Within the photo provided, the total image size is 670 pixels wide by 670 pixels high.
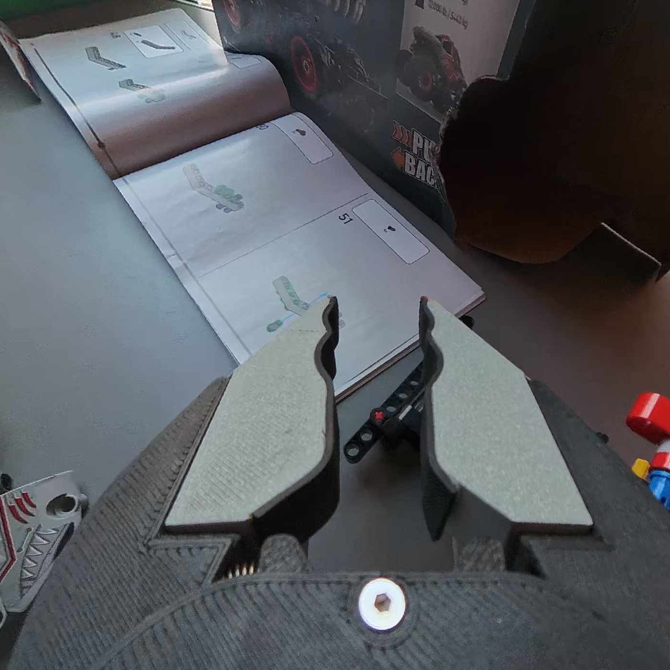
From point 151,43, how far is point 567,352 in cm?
38.7

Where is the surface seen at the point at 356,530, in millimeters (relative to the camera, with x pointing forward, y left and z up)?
(151, -10, -77)

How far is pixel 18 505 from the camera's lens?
0.490 ft

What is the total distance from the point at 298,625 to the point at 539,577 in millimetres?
35

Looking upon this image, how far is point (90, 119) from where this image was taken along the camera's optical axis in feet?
0.798

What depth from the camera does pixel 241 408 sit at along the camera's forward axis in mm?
88

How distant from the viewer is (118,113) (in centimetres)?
24.7

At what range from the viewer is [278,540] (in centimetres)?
6.1

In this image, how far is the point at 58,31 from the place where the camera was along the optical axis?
1.141 feet

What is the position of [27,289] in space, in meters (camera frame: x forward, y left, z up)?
(0.218, 0.152, 0.023)

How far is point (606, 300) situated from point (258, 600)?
0.737 feet

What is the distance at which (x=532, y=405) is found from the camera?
0.269ft

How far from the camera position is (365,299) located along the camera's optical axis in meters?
0.204

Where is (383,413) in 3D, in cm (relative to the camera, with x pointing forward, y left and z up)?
(15.5, -2.1, -3.2)

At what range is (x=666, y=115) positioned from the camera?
0.551 ft
